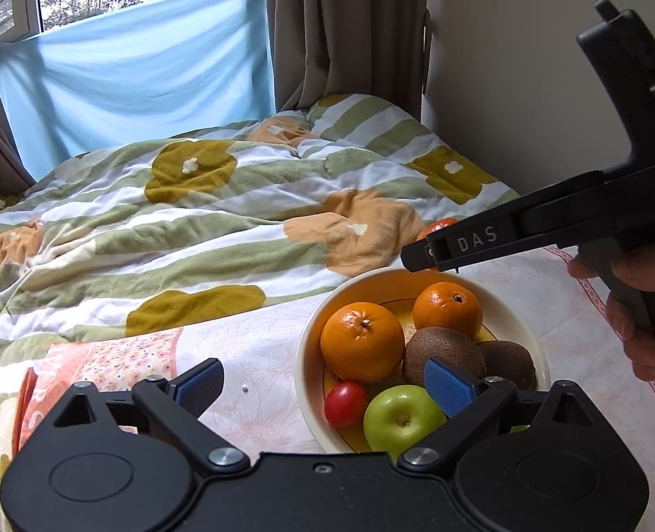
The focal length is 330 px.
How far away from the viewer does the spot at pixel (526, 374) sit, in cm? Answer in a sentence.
Measured from the camera, the spot at pixel (526, 374) is 21.0 cm away.
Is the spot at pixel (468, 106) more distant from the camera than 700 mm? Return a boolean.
true
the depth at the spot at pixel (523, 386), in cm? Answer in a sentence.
The estimated depth of the spot at pixel (523, 386) from the camera is 20.6 cm.
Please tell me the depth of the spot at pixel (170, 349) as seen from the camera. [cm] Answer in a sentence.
The spot at pixel (170, 349) is at a depth of 27.5 cm.
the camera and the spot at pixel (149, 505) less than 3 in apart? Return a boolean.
true
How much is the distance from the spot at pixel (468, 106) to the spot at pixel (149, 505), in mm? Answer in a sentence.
The spot at pixel (468, 106) and the spot at pixel (149, 505) are 1317 mm apart.
